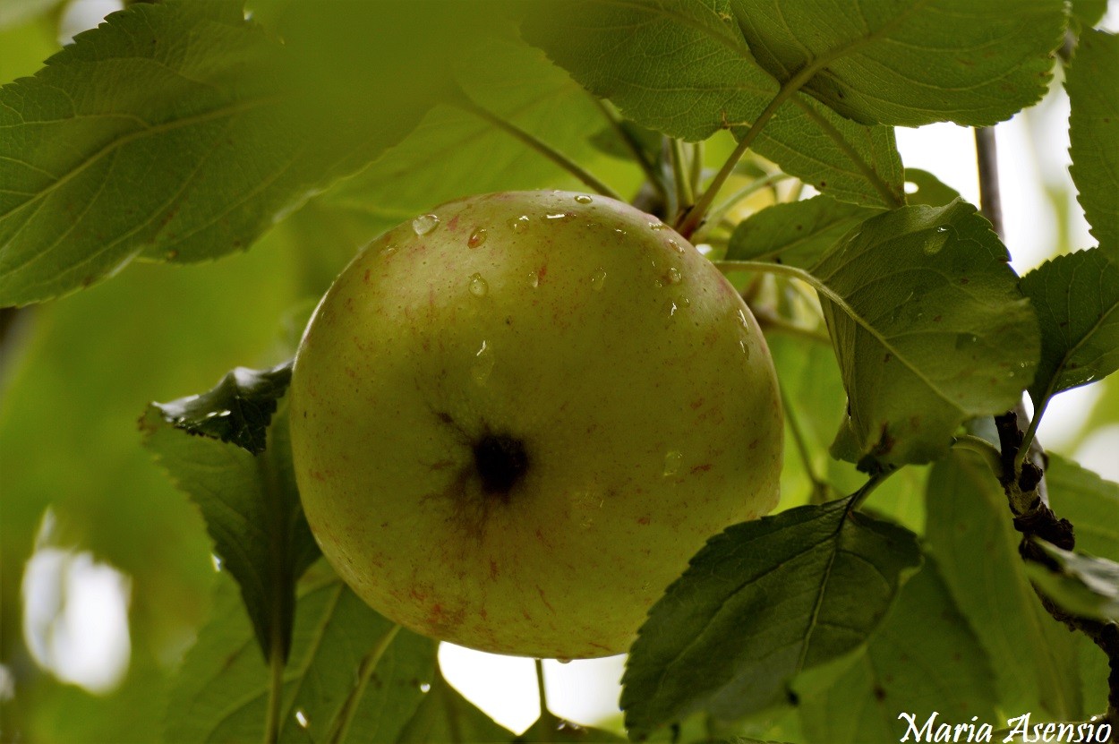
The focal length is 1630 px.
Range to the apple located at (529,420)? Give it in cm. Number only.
22.5

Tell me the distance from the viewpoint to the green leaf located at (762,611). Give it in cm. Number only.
22.6

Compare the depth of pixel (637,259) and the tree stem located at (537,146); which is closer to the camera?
pixel (637,259)

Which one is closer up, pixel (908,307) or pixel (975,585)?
pixel (908,307)

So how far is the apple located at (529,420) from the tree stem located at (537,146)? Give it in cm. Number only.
8.4

